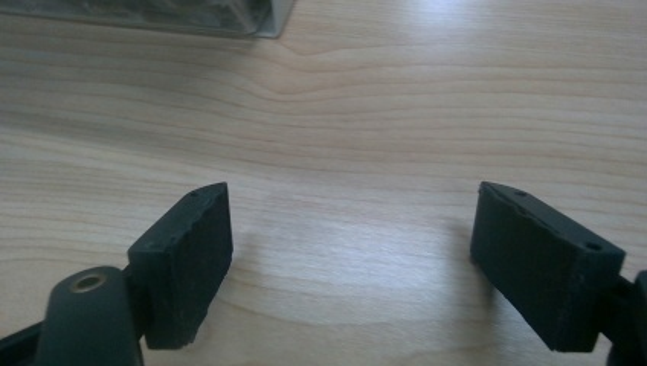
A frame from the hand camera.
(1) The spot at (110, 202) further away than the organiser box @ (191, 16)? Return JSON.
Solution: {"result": false}
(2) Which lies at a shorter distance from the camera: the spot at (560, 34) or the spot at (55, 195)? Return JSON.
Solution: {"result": "spot at (55, 195)"}
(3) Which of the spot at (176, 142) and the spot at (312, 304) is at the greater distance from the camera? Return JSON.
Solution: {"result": "spot at (176, 142)"}
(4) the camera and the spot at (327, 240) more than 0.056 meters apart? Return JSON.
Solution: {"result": true}
